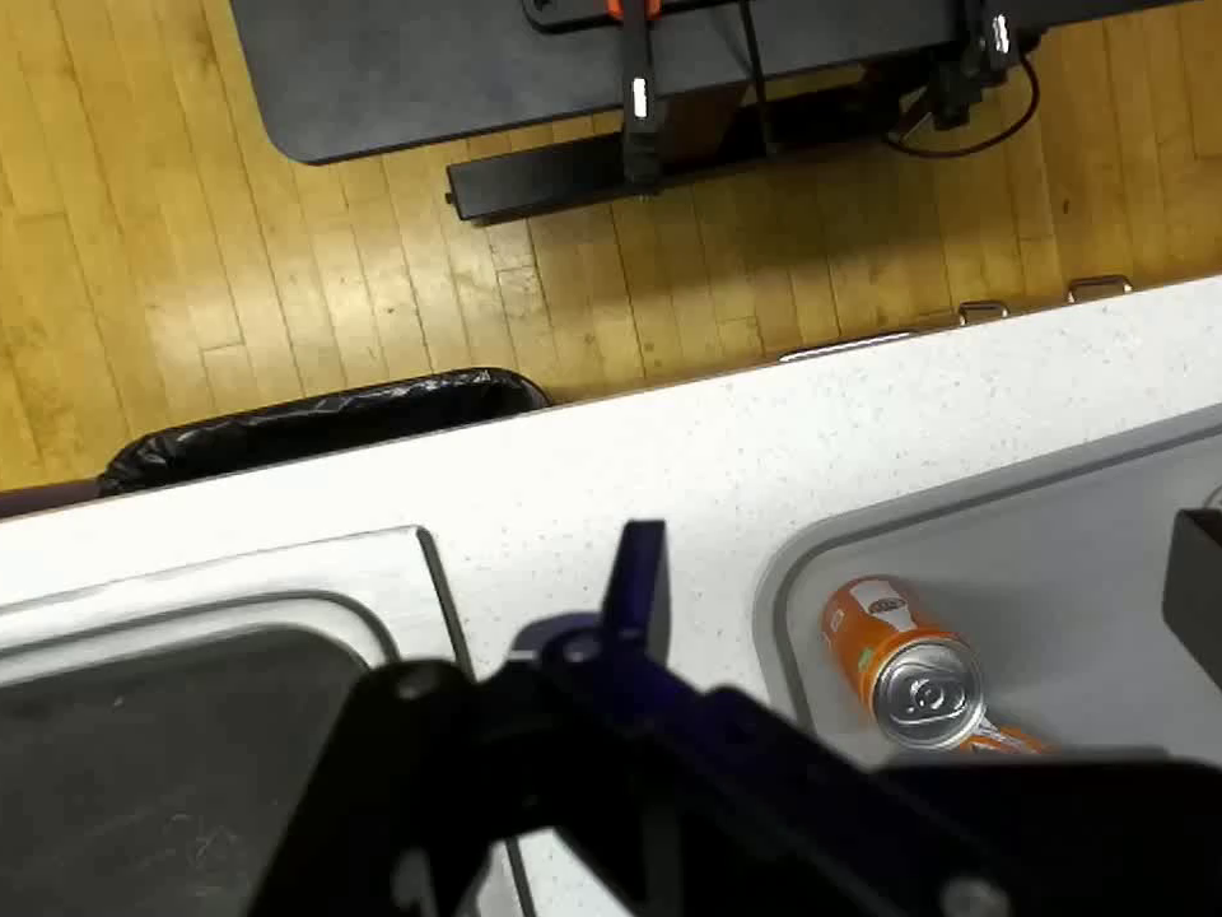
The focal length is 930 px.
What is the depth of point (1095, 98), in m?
1.377
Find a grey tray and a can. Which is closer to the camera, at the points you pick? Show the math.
Grey tray: at (1026, 545), depth ≈ 52.1 cm
Can: at (903, 657), depth ≈ 40.9 cm
Compare the depths: 40.9 < 52.1
Answer: can
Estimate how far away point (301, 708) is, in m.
0.611
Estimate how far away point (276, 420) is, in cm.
81.0
